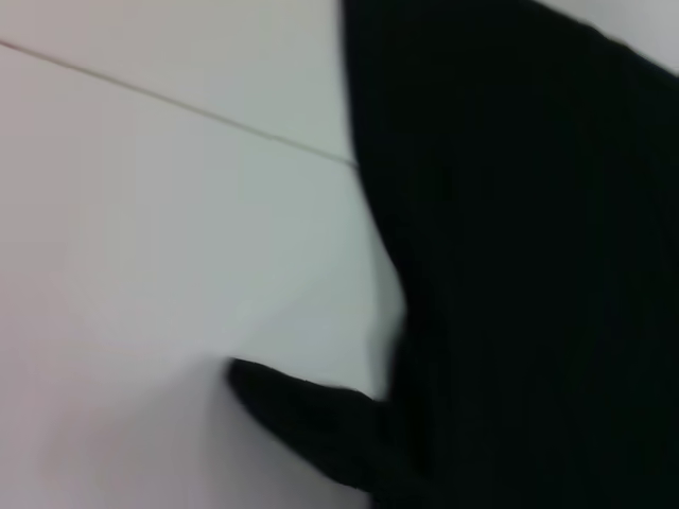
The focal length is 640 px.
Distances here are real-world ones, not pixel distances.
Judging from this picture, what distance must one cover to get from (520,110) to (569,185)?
6.7 cm

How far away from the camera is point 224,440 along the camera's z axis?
0.842ft

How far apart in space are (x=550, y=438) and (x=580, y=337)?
0.256 feet

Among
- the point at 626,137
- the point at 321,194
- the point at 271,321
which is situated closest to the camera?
the point at 271,321

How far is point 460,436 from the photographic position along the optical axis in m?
0.30

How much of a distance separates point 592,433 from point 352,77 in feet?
0.82

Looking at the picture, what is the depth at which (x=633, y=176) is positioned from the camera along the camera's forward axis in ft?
1.68

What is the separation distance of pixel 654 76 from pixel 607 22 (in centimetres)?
7.3

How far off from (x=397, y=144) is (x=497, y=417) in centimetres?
17.1

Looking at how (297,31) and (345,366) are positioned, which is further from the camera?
(297,31)

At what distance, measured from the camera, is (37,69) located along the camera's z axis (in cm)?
30.3

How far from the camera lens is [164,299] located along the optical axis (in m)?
0.28

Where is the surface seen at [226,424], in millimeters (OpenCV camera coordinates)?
(-42, 67, 260)

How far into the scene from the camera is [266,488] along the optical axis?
0.838 ft

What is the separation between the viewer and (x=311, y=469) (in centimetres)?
26.9

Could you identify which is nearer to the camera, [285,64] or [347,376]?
[347,376]

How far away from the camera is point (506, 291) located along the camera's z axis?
0.37 m

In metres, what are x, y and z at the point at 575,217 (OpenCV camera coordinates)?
(0.166, -0.028, 0.446)

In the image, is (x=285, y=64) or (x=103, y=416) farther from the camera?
(x=285, y=64)

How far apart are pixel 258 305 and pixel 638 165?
0.37 meters

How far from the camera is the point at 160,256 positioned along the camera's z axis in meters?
0.28

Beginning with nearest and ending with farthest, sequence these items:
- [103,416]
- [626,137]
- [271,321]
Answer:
[103,416]
[271,321]
[626,137]

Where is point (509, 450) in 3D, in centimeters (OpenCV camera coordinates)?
(8.6, 9.3, 31.4)
